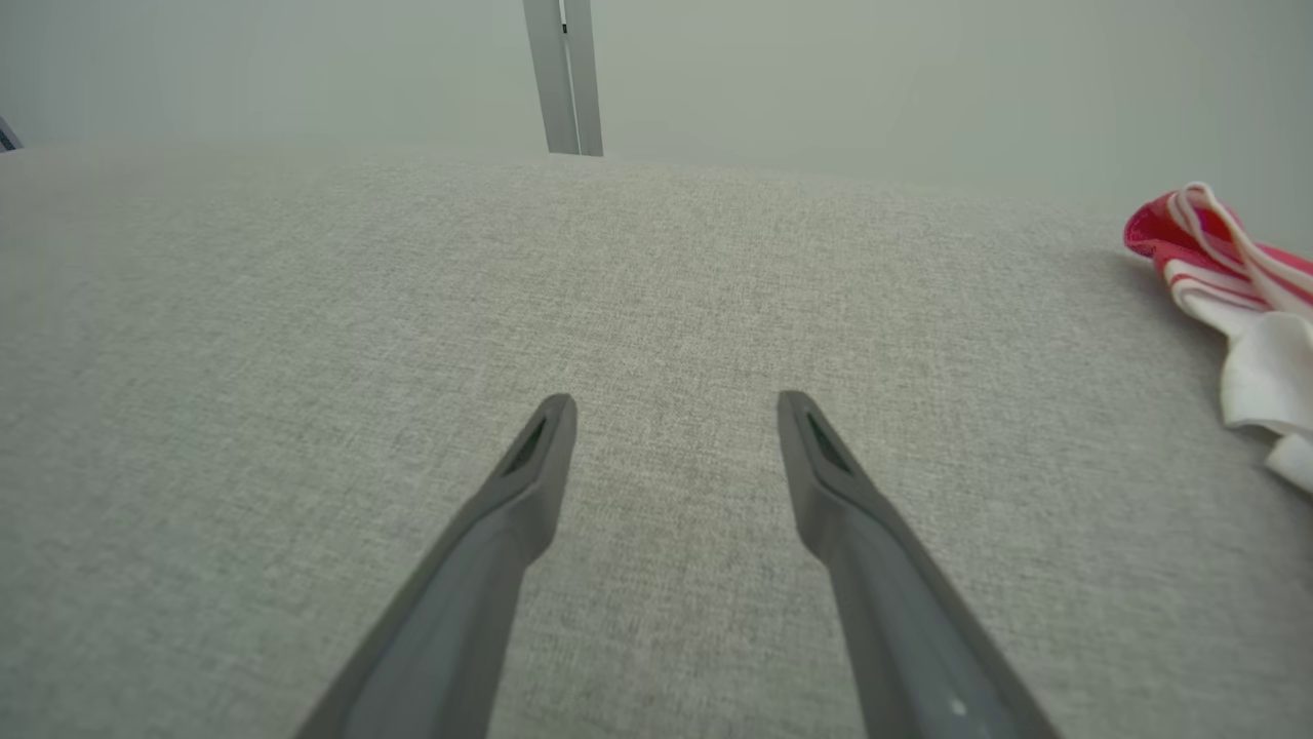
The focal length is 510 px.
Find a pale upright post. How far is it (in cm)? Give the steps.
Position in the image: (563, 72)
Endpoints: (535, 80), (595, 75)
Size in pixels = √((595 − 535)² + (80 − 75)²) = 60 px
Physical size ≈ 7.4 cm
Depth = focal length × physical size / size in pixels = 510 × 7.4 / 60 = 62.9 cm
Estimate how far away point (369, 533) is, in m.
0.114
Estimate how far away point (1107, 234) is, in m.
0.216
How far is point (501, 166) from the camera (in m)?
0.273
